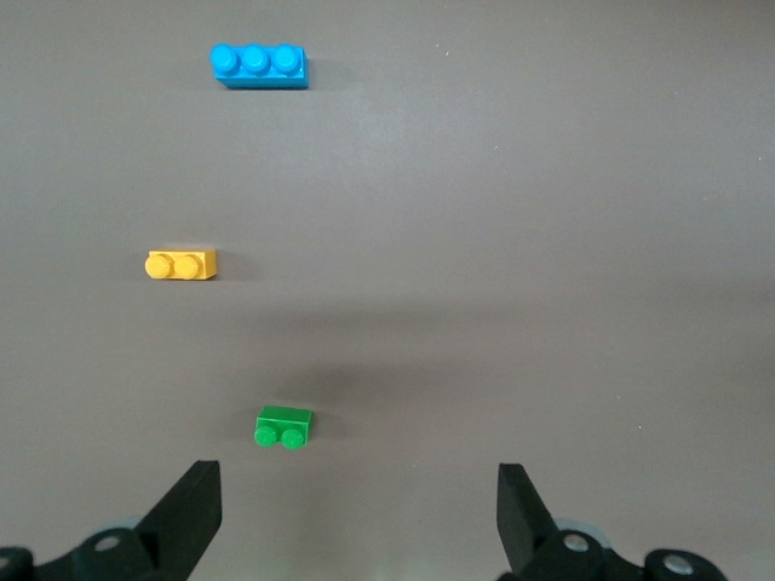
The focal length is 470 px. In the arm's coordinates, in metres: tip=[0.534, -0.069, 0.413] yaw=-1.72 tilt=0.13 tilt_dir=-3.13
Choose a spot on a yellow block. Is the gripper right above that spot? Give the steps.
Yellow block: pixel (178, 265)
Going straight down, the gripper lands at: (375, 273)
Gap right in the image ≈ -0.215 m
Gap up in the image ≈ 0.022 m
Image right, in the arm's axes = (cos(yaw), sin(yaw)) = (cos(-1.72), sin(-1.72)) = (-0.149, -0.989)
Image up, in the arm's axes = (-sin(yaw), cos(yaw)) = (0.989, -0.149)
Move = gap right × image right + gap up × image up = -0.215 × (-0.149, -0.989) + 0.022 × (0.989, -0.149) = (0.054, 0.209) m
New position = tip + move = (0.534, -0.069) + (0.054, 0.209) = (0.588, 0.140) m
Length of the move = √(0.054² + 0.209²) = 0.216 m
Lined up (within 0.02 m)? 0.216 ≥ 0.02, so no
